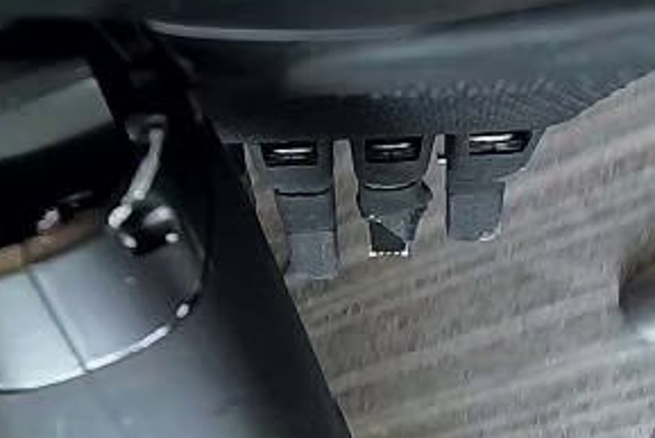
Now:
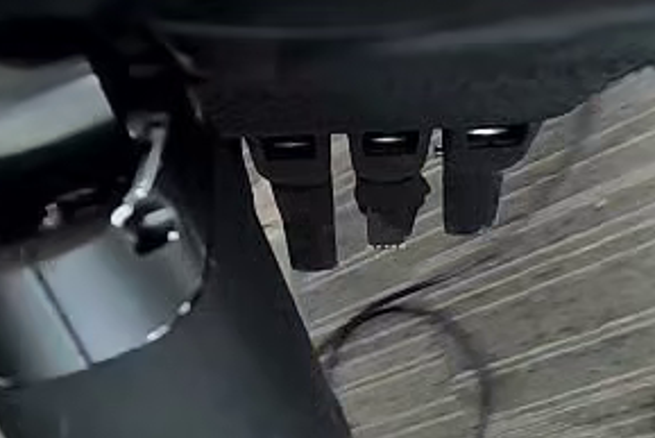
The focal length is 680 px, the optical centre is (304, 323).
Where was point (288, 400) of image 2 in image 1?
on the gripper
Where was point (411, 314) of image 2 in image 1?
hidden
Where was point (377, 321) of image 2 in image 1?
hidden
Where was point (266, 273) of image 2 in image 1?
on the gripper
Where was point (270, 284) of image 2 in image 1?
on the gripper
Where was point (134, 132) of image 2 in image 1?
on the gripper
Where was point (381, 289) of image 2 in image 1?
hidden
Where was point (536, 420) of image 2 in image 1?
out of view
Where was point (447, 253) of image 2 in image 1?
hidden
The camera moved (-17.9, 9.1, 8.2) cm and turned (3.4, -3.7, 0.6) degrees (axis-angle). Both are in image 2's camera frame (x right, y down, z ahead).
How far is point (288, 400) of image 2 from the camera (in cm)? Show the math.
Same point in image 1: it moves with the camera, so can't triangulate
Estimated depth ~ 8.4 cm
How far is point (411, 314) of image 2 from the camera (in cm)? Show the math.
Same point in image 1: hidden, so can't triangulate
Estimated depth ~ 66.6 cm
